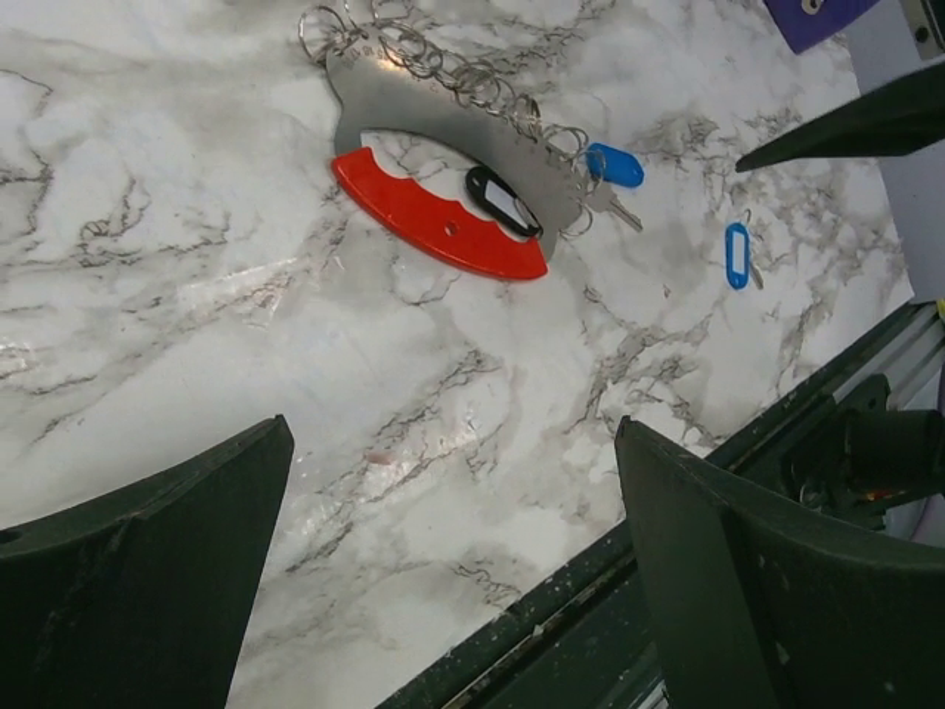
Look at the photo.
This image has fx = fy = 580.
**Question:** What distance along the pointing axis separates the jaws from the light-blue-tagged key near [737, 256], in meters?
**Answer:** The approach depth from the fingertips to the light-blue-tagged key near [737, 256] is about 0.243 m.

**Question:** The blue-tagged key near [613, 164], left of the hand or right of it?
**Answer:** The lateral correction needed for the blue-tagged key near [613, 164] is to the right.

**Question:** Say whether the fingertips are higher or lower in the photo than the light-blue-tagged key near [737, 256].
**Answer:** The fingertips are lower in the photo.

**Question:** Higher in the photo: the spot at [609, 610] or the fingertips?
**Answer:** In the photo, the fingertips appear higher than the spot at [609, 610].

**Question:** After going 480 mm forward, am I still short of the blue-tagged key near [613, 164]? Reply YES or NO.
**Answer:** NO

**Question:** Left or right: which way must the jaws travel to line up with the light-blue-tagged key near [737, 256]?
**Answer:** With respect to the fingers, the light-blue-tagged key near [737, 256] is located on the right.

